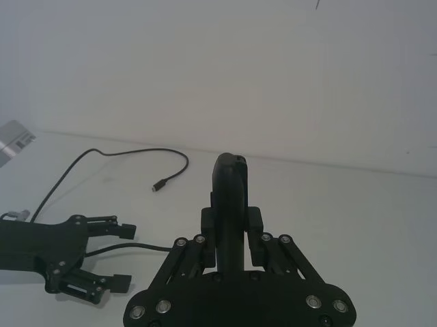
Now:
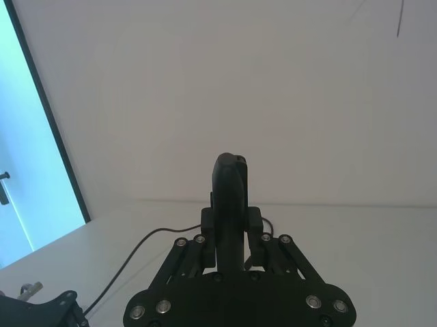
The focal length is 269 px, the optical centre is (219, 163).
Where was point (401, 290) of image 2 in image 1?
[278, 219]
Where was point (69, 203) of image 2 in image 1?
out of view
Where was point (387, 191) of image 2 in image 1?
[287, 146]
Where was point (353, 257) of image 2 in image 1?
[249, 194]
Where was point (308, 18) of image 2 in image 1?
out of view
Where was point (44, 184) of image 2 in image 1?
out of view
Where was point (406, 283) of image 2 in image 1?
[283, 214]
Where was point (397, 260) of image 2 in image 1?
[281, 198]
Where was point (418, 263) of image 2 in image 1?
[295, 201]
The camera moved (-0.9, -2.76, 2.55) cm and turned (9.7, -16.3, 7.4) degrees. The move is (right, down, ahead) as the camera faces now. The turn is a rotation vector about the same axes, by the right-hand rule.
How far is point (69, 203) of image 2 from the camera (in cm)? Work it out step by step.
Same point in image 1: out of view, so can't triangulate
Depth ~ 118.1 cm
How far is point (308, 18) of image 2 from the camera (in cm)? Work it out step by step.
Same point in image 1: out of view, so can't triangulate
Depth ~ 49.7 cm
